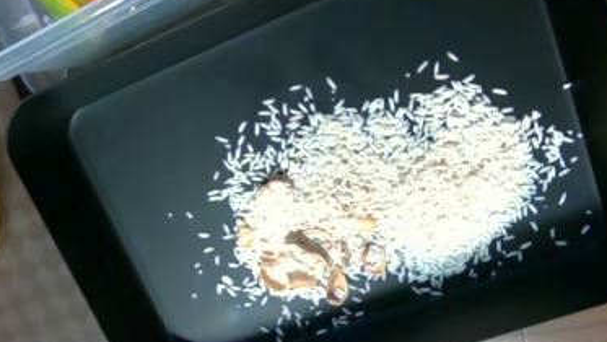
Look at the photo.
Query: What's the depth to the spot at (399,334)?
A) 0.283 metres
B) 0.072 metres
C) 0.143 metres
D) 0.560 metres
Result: A
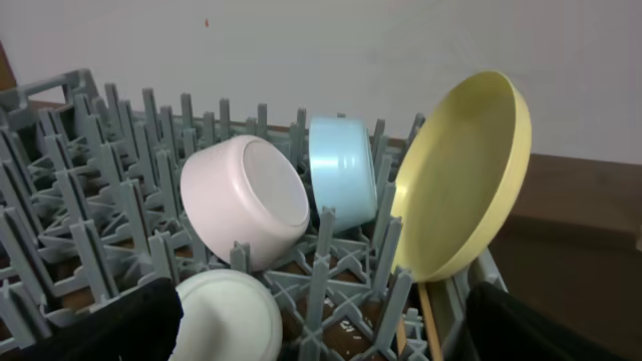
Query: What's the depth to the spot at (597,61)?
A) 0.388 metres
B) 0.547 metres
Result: B
